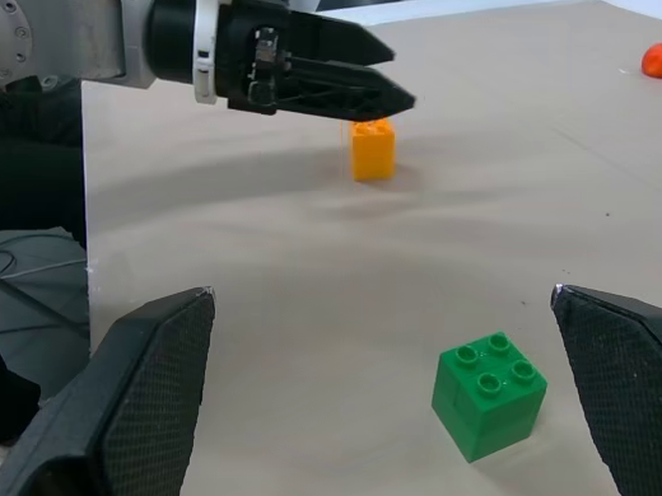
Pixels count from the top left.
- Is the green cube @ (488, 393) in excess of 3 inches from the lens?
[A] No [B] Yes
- B
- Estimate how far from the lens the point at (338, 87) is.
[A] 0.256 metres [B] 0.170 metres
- A
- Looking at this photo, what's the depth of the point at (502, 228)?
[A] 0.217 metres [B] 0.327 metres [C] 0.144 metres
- B
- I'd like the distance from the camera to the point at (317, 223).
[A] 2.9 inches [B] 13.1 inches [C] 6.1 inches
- B
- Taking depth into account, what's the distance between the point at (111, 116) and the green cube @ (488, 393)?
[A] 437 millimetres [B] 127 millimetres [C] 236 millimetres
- A
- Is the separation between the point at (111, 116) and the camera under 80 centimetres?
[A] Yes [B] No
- A
